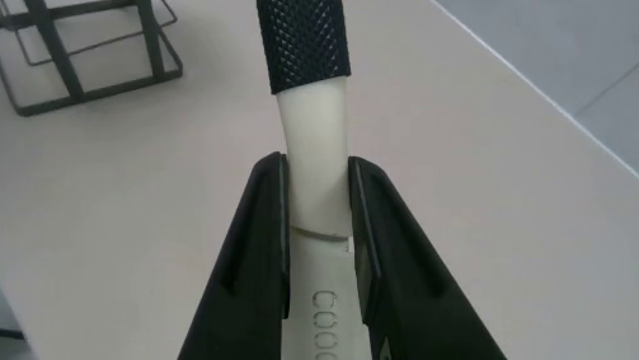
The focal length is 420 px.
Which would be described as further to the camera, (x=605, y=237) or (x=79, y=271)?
(x=605, y=237)

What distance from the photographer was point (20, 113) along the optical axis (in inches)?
12.49

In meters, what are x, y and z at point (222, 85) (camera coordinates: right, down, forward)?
(-0.096, -0.093, 0.408)

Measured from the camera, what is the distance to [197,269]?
1.002ft

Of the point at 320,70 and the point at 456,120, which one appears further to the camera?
the point at 456,120

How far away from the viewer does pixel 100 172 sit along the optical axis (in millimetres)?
318

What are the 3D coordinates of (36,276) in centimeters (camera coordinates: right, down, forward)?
(-19.1, 6.5, 26.6)

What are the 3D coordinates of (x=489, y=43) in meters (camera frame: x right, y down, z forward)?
(0.212, -0.170, 0.538)

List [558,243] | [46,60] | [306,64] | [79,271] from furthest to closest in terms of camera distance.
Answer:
[558,243], [46,60], [79,271], [306,64]

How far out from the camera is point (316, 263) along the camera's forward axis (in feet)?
0.376

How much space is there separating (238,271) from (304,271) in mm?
34

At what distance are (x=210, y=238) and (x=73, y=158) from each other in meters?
0.127

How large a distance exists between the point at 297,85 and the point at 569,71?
49.0 cm

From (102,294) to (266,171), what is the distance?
0.228 m

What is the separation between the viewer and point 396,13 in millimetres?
575

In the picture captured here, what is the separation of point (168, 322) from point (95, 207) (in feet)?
0.339

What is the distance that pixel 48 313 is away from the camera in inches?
10.14

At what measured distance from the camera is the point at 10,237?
0.892ft

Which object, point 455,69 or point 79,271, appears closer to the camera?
point 79,271

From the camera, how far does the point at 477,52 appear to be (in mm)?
559

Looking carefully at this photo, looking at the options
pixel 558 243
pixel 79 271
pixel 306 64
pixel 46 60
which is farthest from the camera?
pixel 558 243

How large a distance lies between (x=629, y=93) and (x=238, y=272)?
1.703ft

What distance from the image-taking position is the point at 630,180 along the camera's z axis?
50.5 cm
